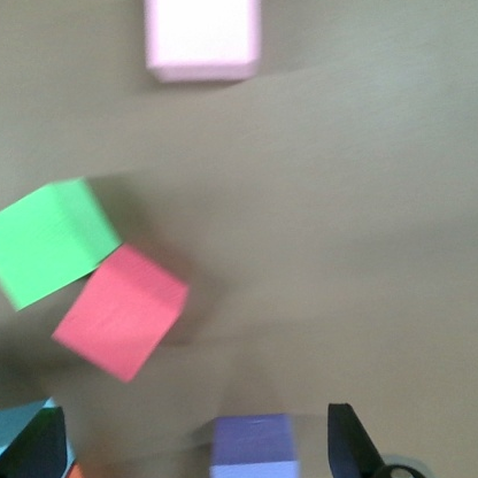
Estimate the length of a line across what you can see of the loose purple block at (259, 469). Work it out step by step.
Actual size ≈ 6.3 cm
Edges: (210, 469), (299, 469)
Size in pixels = 299 − 210 = 89 px
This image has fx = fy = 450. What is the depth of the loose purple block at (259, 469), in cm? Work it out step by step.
Distance from the camera = focal length × actual size ÷ size in pixels = 450 × 6.3 ÷ 89 = 31.9 cm
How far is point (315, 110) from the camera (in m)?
0.32
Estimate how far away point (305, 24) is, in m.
0.30
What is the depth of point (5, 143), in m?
0.33
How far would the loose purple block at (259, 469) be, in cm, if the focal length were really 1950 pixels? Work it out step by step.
Distance from the camera = focal length × actual size ÷ size in pixels = 1950 × 6.3 ÷ 89 = 138.0 cm
